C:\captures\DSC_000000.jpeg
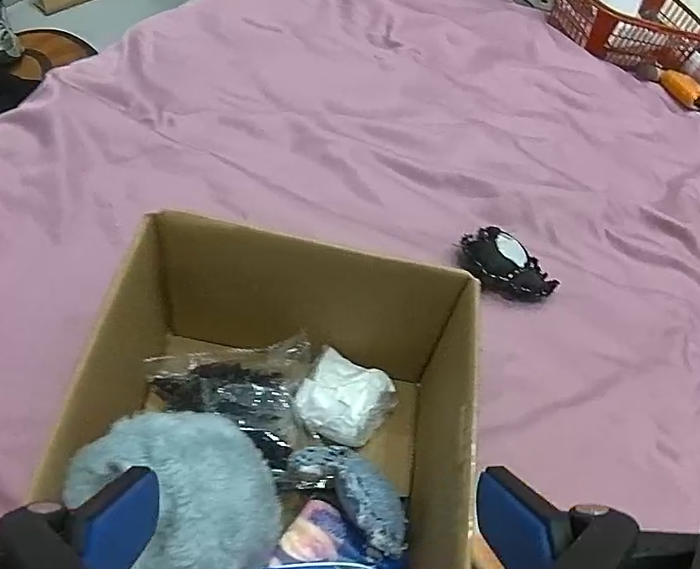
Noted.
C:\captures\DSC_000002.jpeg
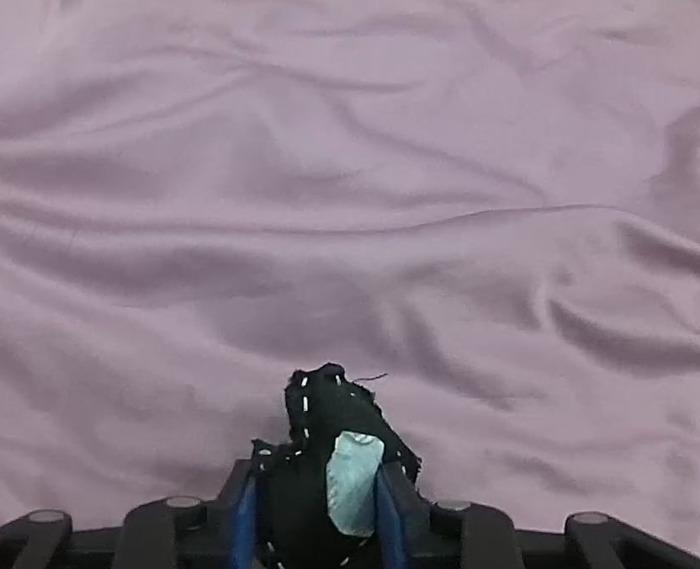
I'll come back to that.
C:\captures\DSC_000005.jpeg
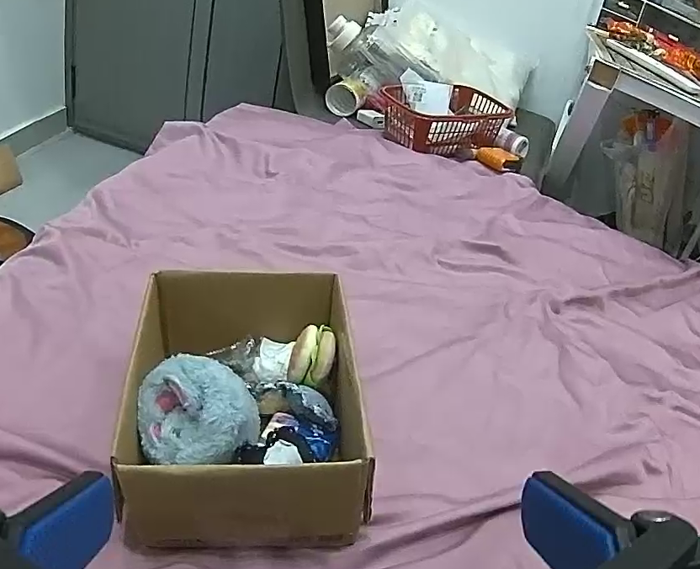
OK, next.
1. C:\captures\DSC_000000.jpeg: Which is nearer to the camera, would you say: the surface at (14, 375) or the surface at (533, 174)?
the surface at (14, 375)
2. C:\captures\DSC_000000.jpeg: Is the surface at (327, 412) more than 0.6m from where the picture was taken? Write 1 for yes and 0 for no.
0
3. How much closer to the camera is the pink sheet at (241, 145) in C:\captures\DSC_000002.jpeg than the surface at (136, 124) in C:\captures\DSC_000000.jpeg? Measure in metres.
0.195m
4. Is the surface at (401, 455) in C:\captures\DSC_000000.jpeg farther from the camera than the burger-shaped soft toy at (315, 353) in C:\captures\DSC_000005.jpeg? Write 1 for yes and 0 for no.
0
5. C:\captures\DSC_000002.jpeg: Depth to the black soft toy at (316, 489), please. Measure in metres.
0.139m
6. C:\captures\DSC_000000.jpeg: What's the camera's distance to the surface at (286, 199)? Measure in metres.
0.412m
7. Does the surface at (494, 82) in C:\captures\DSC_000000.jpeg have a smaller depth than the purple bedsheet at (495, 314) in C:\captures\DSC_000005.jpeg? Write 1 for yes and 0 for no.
1
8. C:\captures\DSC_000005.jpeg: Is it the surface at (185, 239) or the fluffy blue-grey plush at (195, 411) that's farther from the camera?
the surface at (185, 239)
